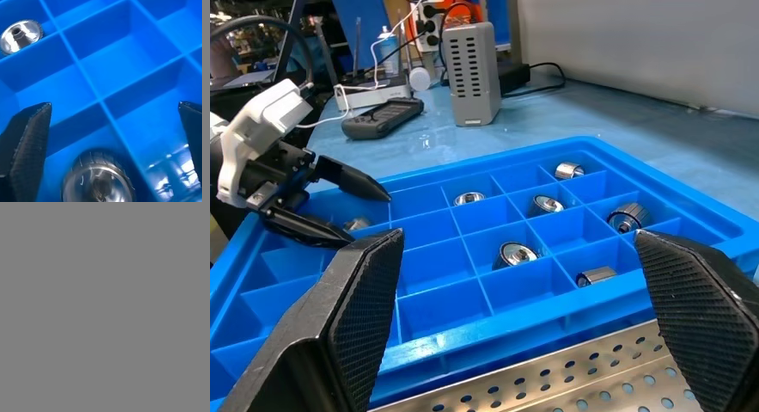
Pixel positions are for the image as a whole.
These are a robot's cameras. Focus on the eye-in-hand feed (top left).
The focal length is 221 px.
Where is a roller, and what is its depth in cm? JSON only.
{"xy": [97, 189], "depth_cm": 10.0}
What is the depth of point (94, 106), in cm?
11.5
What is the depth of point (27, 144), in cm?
7.0
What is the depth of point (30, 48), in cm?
14.1
